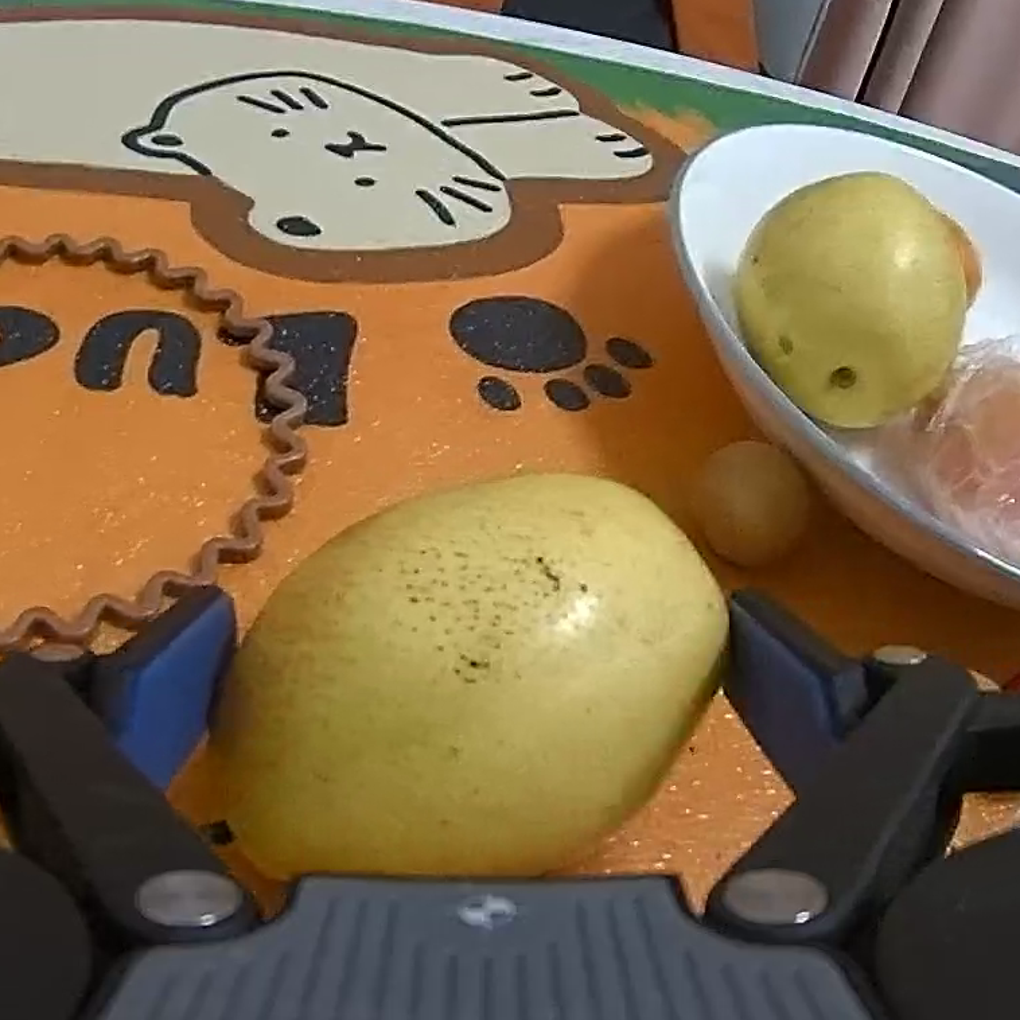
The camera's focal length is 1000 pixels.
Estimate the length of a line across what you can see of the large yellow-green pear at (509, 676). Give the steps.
True size: about 6.4 cm
Edges: (229, 676), (716, 676)
Size in pixels = 716 - 229 = 487 px
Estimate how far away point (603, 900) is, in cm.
6.0
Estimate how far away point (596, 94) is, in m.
0.397
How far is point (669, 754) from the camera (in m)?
0.123
